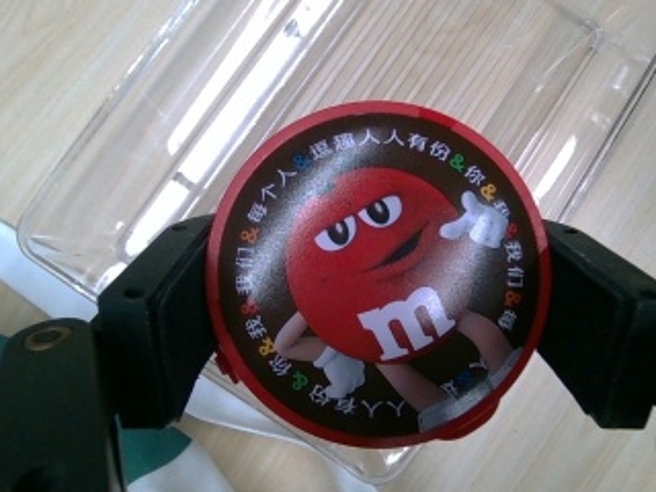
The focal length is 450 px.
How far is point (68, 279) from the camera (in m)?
0.225
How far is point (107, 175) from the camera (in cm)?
23.1
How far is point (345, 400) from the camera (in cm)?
8.4
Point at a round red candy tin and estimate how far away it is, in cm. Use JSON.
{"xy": [378, 253], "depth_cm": 8.4}
